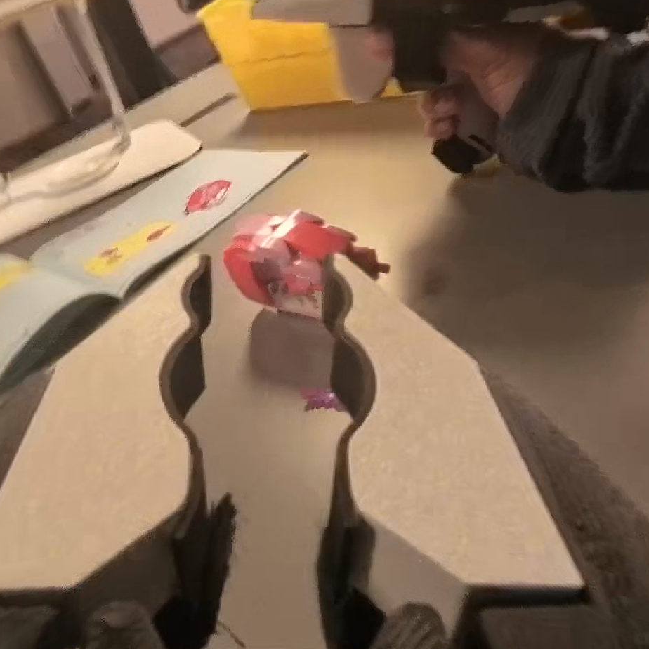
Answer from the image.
- Report the depth value at pixel (x=111, y=310).
- 13.2 inches
- Less than 6 inches from the camera: is that where pixel (x=423, y=432) is?
- Yes
- how far is it pixel (x=111, y=310) to pixel (x=548, y=282)
- 9.5 inches
- Tell me how far into the scene pixel (x=546, y=437) sits, measured from the camera.
- 3.4 inches
- Distance from pixel (x=571, y=220) to pixel (x=546, y=437)?
- 9.3 inches
- depth from camera for pixel (x=508, y=34)
- 10.9 inches
- What depth would a depth sensor at the camera report for pixel (x=168, y=187)?
- 18.4 inches
